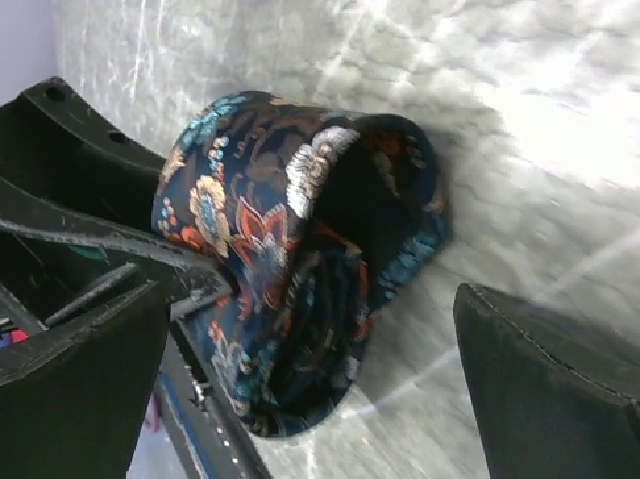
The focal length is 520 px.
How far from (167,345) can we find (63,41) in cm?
37.5

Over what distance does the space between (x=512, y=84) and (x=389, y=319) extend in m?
0.091

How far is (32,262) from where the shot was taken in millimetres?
199

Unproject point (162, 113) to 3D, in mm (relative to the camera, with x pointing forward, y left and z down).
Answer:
(344, 105, -84)

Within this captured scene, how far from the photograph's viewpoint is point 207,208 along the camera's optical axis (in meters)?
0.164

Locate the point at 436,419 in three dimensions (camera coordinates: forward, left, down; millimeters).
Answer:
(172, -39, 60)

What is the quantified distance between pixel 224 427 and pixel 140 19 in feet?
0.927

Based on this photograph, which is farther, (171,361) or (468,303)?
(171,361)

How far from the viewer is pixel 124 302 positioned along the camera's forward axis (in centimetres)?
12.7

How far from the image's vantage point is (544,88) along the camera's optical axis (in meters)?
0.118

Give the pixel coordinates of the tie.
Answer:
(278, 248)

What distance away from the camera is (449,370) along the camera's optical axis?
16.3 centimetres

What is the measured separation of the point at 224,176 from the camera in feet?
0.515

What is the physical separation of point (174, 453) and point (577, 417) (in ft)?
1.551

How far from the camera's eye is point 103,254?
0.186 m

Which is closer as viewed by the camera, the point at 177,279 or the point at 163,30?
the point at 177,279

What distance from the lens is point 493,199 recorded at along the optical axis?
13.6cm
